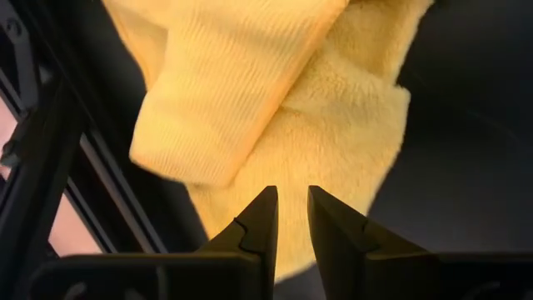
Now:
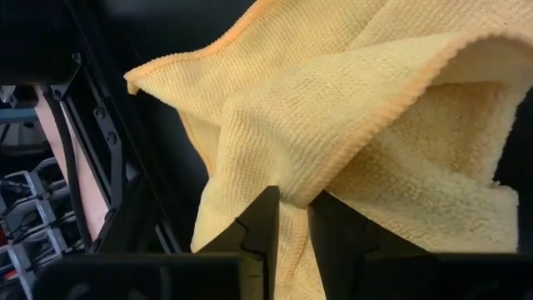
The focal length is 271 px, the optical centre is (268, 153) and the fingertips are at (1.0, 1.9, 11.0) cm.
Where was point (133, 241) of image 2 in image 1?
[54, 151]
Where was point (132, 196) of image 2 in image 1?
[50, 96]
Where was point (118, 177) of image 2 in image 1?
[29, 72]
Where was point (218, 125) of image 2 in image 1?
[162, 25]
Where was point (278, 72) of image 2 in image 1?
out of view
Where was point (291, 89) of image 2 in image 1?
out of view
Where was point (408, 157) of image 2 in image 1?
[337, 60]
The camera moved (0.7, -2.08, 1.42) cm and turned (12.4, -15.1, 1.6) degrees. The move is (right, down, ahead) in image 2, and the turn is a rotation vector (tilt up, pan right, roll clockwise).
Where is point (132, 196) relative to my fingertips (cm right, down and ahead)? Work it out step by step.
Match in image 1: (50, 96)
Lens distortion: small
Corrected for the turn = (50, 96) rotated by (-12.4, 15.1, -1.6) degrees = (151, 164)
Disparity in y = 164 - 196 = -32 px
Pixels from centre = 164 - 153 = 11 px
Depth = (focal length * move down - pixels from centre * move ahead) / disparity = (271 * (-2.08) - 11 * 1.42) / (-32) = (-563.68 - 15.62) / (-32) = -579.3 / (-32) = 18.1 cm
Right of the camera = (x - centre x) * depth / focal length = (132 - 268) * 18.1 / 271 = -9.1 cm
Down from the camera = (y - centre y) * depth / focal length = (196 - 153) * 18.1 / 271 = 2.9 cm
Offset = (right, down, depth) - fingertips = (-9.1, 2.9, 18.1) - (1.0, 1.9, 11.0) = (-10.1, 1.0, 7.1) cm
If I closed now, would that point be between the fingertips? no
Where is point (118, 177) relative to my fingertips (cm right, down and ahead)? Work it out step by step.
Match in image 1: (29, 72)
Lens distortion: small
Corrected for the turn = (29, 72) rotated by (-12.4, 15.1, -1.6) degrees = (138, 145)
Disparity in y = 145 - 177 = -32 px
Pixels from centre = 145 - 153 = -8 px
Depth = (focal length * move down - pixels from centre * move ahead) / disparity = (271 * (-2.08) - (-8) * 1.42) / (-32) = (-563.68 - (-11.36)) / (-32) = -552.32 / (-32) = 17.3 cm
Right of the camera = (x - centre x) * depth / focal length = (118 - 268) * 17.3 / 271 = -9.6 cm
Down from the camera = (y - centre y) * depth / focal length = (177 - 153) * 17.3 / 271 = 1.5 cm
Offset = (right, down, depth) - fingertips = (-9.6, 1.5, 17.3) - (1.0, 1.9, 11.0) = (-10.6, -0.4, 6.3) cm
If I closed now, would that point be between the fingertips? no
